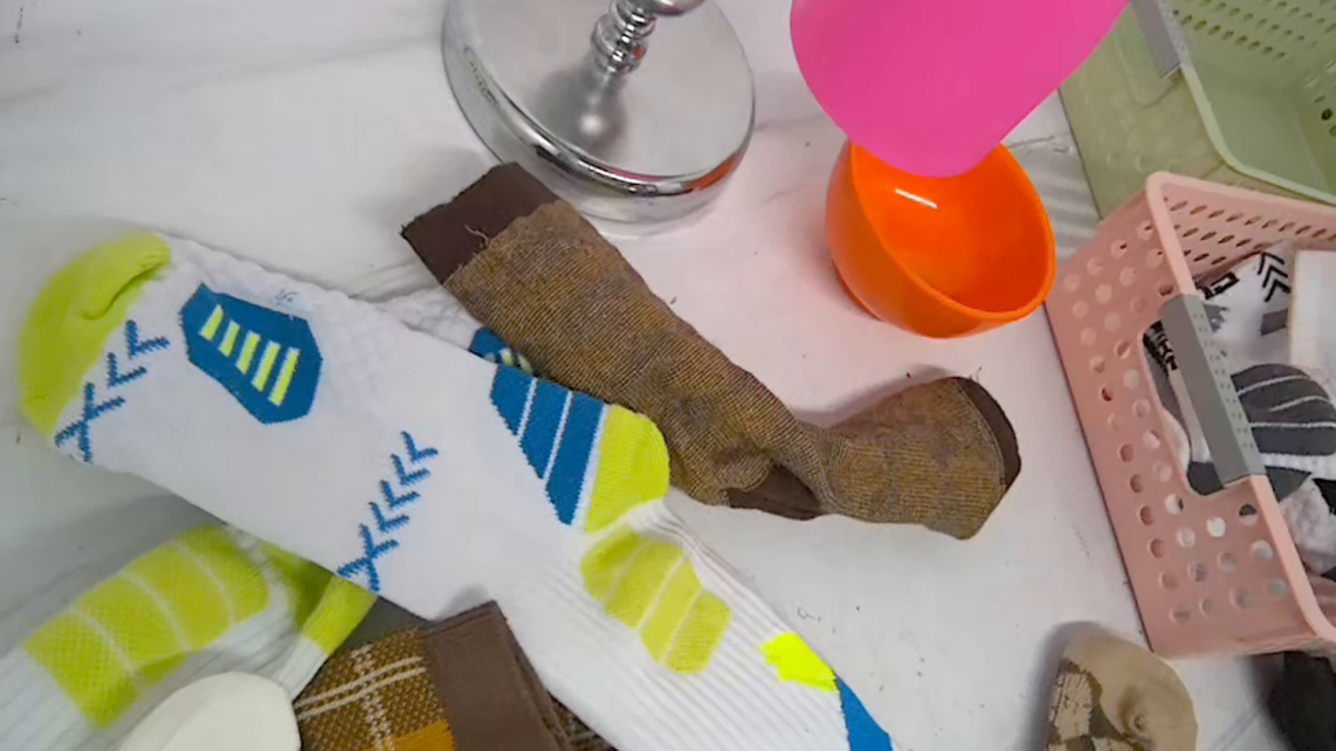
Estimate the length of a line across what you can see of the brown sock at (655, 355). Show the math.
True span ≈ 25.7 cm
Edges: (406, 238), (989, 513)
Span in pixels = sqrt((989 - 406)^2 + (513 - 238)^2) = 645 px
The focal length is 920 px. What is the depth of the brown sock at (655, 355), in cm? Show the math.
Distance from the camera = focal length * true span / span in pixels = 920 * 25.7 / 645 = 36.7 cm
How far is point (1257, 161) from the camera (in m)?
0.655
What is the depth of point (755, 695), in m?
0.315
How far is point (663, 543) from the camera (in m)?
0.330
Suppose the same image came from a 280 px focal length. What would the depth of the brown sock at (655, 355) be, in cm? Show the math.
Distance from the camera = focal length * true span / span in pixels = 280 * 25.7 / 645 = 11.2 cm
